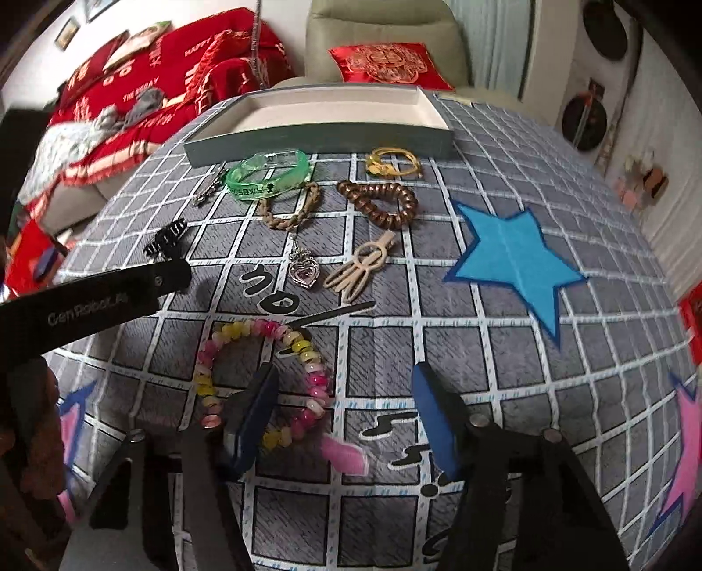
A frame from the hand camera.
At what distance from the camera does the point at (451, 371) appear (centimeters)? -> around 12.5 cm
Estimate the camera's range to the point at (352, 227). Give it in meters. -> around 0.180 m
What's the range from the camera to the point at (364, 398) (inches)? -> around 4.7 in
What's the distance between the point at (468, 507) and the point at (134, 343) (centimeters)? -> around 19.1 cm
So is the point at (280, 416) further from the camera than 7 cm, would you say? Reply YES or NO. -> YES
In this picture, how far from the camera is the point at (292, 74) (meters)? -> around 1.173 m
